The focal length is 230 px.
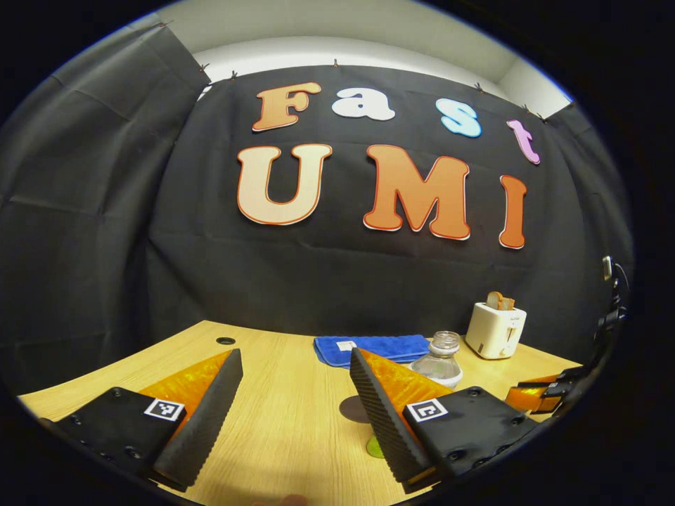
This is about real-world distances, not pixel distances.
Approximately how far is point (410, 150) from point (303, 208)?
413mm

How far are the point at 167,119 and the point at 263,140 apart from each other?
0.436m

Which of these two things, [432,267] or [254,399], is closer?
[254,399]

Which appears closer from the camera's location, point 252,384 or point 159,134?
point 252,384

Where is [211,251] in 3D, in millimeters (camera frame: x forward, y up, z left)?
(622, 8, 388)

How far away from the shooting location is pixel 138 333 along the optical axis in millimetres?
498

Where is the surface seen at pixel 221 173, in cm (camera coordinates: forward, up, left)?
(63.6, 31.1, 37.7)

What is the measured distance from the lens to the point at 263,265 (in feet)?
2.065

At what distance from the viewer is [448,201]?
640 mm

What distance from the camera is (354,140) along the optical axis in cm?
64.1

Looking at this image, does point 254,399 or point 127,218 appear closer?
point 254,399

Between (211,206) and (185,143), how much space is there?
368 millimetres

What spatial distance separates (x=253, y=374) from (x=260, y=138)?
31.26 inches

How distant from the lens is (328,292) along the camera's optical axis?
64.4 centimetres

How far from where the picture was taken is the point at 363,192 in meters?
0.635

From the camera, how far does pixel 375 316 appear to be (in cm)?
66.2

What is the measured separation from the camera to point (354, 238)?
2.085 ft
